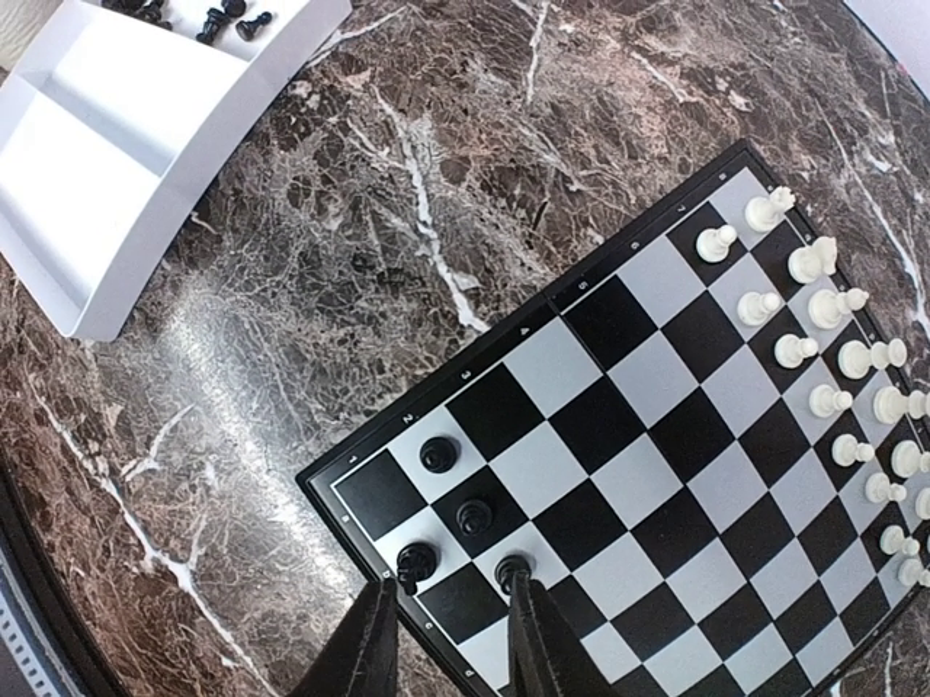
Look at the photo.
To center on the white tray near (x=124, y=115), the arm must translate left.
The small black pawn near (x=250, y=28) is located 331 mm from the end effector's fingertips.
The board near (x=644, y=450) sits 139 mm from the gripper's fingertips.
On the wrist cam picture, the white tray near (x=124, y=115) is away from where the fingers aim, vertically, by 119 mm up.
